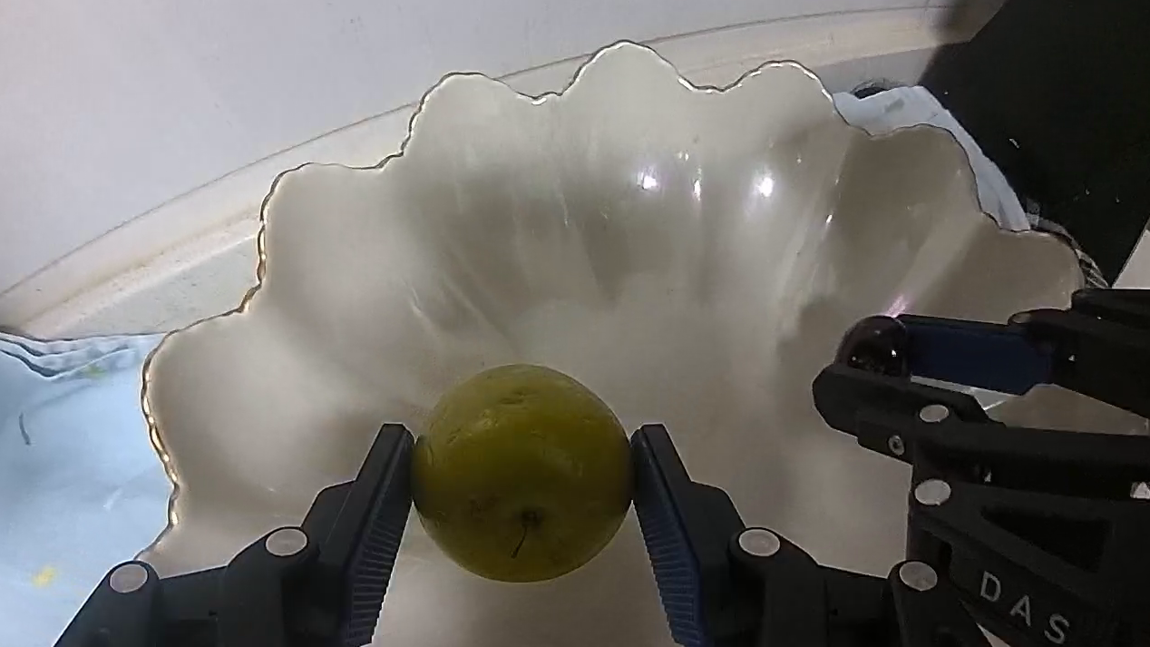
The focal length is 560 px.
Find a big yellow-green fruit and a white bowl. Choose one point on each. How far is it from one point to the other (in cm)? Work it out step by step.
Big yellow-green fruit: pixel (520, 462), depth ≈ 9.8 cm
White bowl: pixel (651, 237), depth ≈ 19.3 cm
Gap in the image plane ≈ 6.9 cm
Depth gap = 19.3 − 9.8 = 9.5 cm
Straight-line distance = √(gap in the image plane² + depth gap²) = √(6.9² + 9.5²) = 11.7 cm
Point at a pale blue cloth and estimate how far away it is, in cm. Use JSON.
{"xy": [56, 421], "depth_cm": 16.9}
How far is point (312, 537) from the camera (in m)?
0.08
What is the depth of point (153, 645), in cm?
5.4
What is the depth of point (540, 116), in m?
0.18
